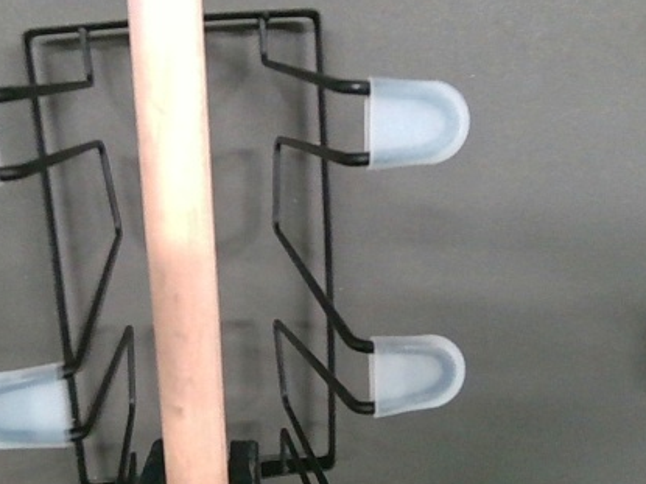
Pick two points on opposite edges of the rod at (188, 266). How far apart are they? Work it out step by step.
Physical size ≈ 1.3 cm
Edge pixels: (150, 268), (216, 265)
Size in the image = √((216 - 150)² + (268 - 265)²) = 66 px
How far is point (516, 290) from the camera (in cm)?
33.3
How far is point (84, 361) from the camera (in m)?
0.316
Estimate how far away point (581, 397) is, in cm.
35.4
